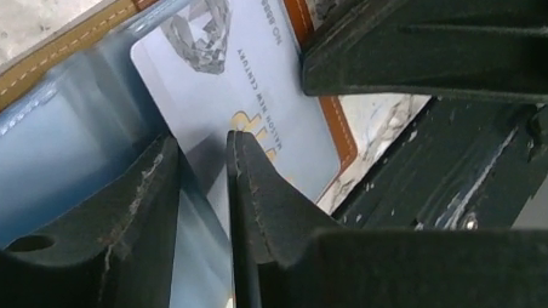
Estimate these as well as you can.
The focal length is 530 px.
the silvery credit card at (222, 77) L-R distance from jaws: Right by 0.005 m
the silvery credit card at (222, 77) distance to camera: 0.153 m
